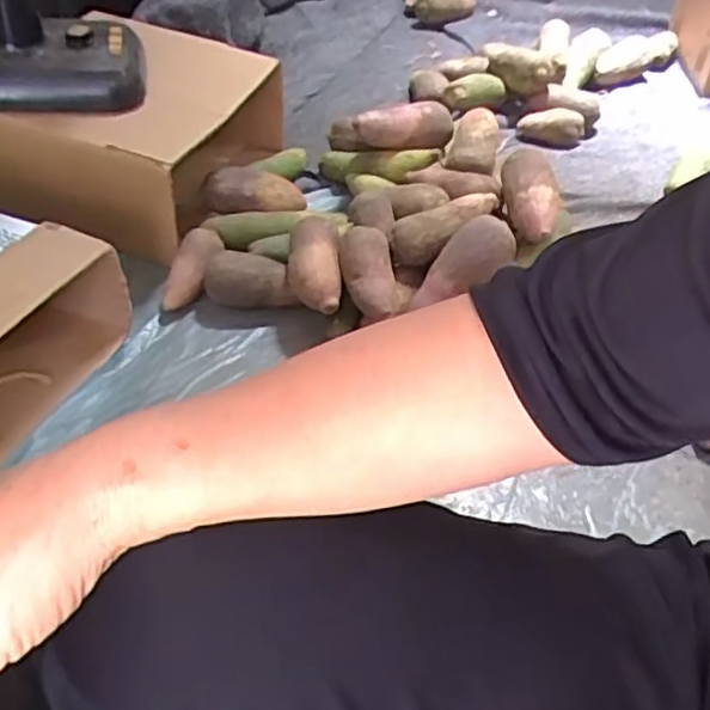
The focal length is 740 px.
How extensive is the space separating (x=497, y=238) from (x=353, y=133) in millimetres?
438

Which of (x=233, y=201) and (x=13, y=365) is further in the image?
(x=233, y=201)

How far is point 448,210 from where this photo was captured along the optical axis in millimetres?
1007

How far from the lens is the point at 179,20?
4.733 ft

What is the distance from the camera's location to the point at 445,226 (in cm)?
99.1

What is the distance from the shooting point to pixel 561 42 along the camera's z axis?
5.363 feet

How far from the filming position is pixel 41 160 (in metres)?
1.007

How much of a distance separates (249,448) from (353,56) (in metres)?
1.505

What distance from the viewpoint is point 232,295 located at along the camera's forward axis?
1.012 m

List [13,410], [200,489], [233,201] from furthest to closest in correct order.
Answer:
[233,201] > [13,410] > [200,489]

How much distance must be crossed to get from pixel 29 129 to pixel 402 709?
944 mm

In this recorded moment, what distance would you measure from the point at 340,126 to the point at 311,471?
1091mm

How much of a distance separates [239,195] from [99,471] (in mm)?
915

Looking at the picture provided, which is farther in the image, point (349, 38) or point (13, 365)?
point (349, 38)

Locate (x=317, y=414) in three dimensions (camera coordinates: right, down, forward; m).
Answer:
(-0.014, 0.022, 0.278)

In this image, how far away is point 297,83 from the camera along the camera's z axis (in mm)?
1569

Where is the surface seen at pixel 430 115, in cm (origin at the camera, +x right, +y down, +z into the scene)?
(12.5, -39.5, 122.7)

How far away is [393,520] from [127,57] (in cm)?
96.0

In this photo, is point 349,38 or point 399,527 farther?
point 349,38

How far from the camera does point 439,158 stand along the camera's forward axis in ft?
3.986

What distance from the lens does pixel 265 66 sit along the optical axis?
126.5 cm

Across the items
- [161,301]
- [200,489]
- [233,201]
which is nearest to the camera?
[200,489]

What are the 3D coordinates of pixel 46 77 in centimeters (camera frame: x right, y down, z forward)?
(-43.4, -39.1, 104.7)
